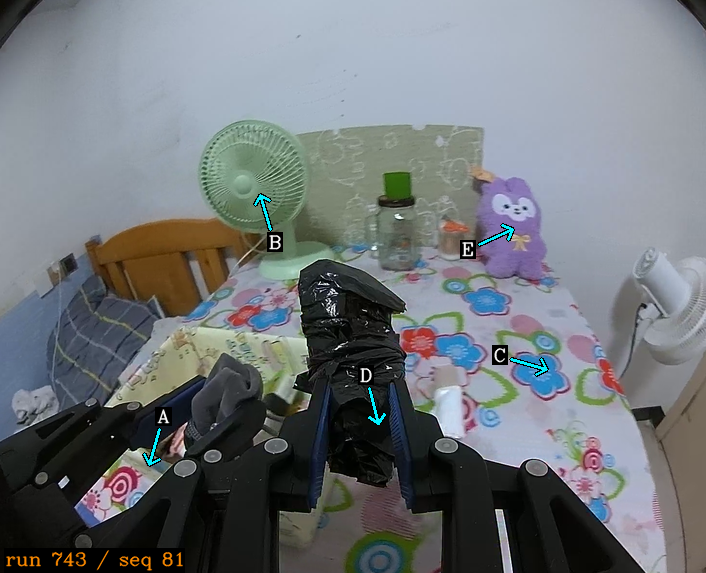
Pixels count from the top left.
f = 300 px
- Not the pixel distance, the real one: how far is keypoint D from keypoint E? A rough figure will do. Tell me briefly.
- Keypoint D and keypoint E are 51 centimetres apart.
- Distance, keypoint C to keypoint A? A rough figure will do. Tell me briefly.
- Straight-line distance, keypoint C to keypoint A: 42 centimetres.
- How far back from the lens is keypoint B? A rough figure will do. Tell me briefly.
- Measured from the camera, keypoint B is 48 centimetres away.
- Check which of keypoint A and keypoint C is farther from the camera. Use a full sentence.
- Comparing how far keypoint A and keypoint C are from the camera, the farther is keypoint C.
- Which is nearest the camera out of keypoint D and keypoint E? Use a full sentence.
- Between keypoint E and keypoint D, the nearer to the camera turns out to be keypoint D.
